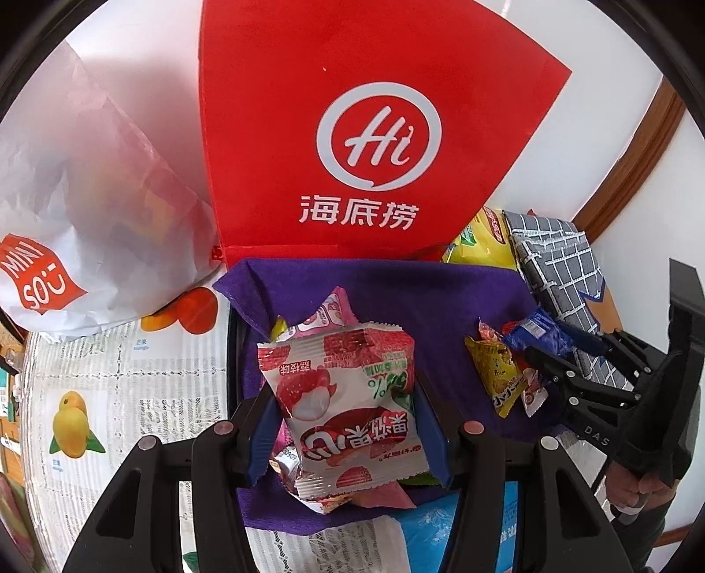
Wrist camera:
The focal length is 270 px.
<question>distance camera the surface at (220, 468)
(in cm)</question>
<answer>5.6 cm.</answer>
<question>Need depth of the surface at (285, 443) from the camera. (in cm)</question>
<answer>14.8 cm.</answer>
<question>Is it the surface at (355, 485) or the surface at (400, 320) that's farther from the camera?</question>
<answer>The surface at (400, 320).</answer>
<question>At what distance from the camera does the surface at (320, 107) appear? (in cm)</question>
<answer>12.4 cm.</answer>
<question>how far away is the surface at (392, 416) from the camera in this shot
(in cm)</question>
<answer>9.6 cm.</answer>
